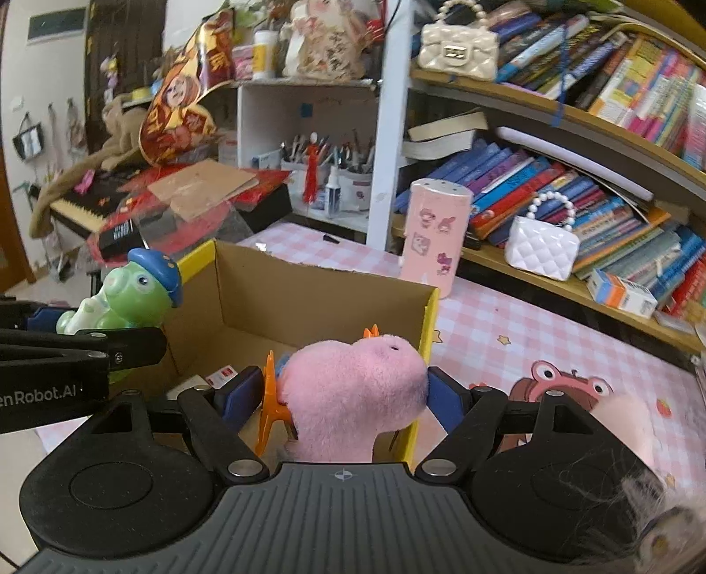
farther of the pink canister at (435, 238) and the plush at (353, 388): The pink canister
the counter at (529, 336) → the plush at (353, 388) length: 403 millimeters
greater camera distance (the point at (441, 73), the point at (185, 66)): The point at (185, 66)
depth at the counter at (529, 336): 416 millimeters
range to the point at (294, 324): 350 millimeters
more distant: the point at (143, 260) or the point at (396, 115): The point at (396, 115)
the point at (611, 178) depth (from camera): 383 millimeters
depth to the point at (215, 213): 569 millimeters
